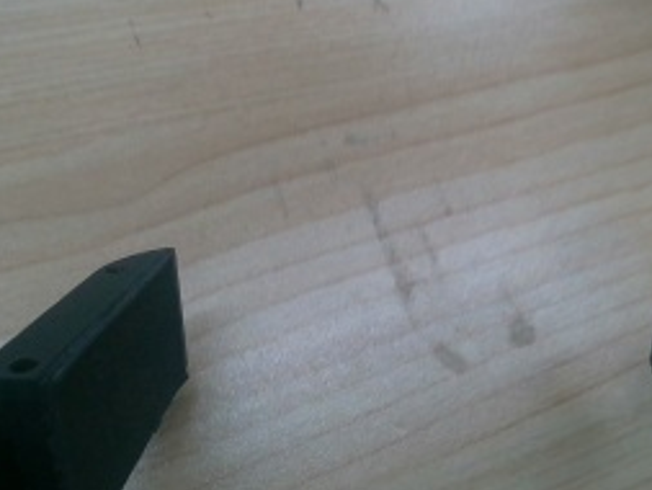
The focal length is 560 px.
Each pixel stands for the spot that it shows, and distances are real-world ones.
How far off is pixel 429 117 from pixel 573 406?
73mm

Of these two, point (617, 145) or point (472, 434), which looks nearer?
point (472, 434)

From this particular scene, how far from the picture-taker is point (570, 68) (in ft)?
0.476

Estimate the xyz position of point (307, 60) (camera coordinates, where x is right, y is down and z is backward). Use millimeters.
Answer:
(-4, -47, -142)

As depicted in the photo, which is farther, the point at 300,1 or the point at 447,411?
the point at 300,1

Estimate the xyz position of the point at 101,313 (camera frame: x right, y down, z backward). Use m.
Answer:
(-0.028, 0.009, -0.072)

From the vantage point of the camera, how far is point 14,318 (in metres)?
0.112

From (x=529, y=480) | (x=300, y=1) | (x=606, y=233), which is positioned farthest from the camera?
(x=300, y=1)

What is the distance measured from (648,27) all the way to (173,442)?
0.533ft

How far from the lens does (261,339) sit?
0.112 metres

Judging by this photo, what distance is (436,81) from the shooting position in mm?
141

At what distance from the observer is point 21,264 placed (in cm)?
11.7

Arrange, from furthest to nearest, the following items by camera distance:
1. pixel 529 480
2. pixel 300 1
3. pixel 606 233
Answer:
pixel 300 1, pixel 606 233, pixel 529 480

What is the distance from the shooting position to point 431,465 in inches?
4.05

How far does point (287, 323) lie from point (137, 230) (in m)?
0.038

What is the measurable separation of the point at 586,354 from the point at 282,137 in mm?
82

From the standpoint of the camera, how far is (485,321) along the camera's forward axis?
115 mm

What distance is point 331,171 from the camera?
5.07 inches

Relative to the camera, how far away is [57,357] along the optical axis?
0.210 ft

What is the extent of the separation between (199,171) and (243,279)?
0.093ft

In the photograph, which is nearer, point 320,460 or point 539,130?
point 320,460

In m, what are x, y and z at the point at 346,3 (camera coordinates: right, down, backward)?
(0.006, -0.065, -0.151)

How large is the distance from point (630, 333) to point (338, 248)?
2.55 inches
